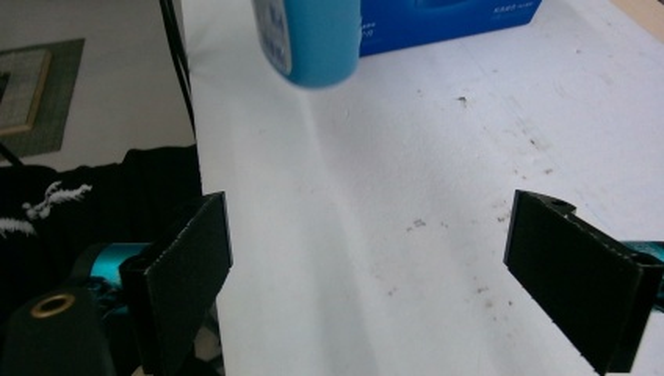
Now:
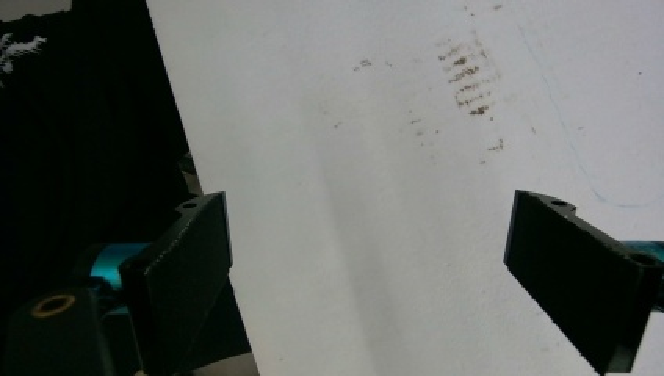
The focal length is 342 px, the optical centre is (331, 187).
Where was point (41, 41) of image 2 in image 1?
[86, 189]
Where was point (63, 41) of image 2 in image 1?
[106, 190]
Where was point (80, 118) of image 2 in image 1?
hidden
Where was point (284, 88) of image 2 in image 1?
[331, 246]
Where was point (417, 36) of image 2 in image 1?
[471, 197]
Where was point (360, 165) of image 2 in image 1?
[423, 343]
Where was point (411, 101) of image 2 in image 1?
[474, 265]
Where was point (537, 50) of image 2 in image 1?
[603, 214]
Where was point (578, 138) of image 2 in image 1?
out of view
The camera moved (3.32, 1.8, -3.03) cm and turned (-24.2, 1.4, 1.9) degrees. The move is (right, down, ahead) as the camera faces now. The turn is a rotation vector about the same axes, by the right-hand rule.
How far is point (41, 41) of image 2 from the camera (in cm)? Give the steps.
Match in image 1: (86, 189)
Lens distortion: small
Corrected for the turn = (86, 189) rotated by (24.2, -1.4, -1.9) degrees = (48, 44)
Disparity in x = 48 - 41 = 7 px, too small to triangulate
Depth by eye ~ 35.8 cm
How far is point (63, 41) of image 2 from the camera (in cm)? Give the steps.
Match in image 1: (106, 190)
Lens distortion: small
Corrected for the turn = (106, 190) rotated by (24.2, -1.4, -1.9) degrees = (71, 44)
Disparity in x = 71 - 63 = 8 px, too small to triangulate
Depth by eye ~ 36.1 cm
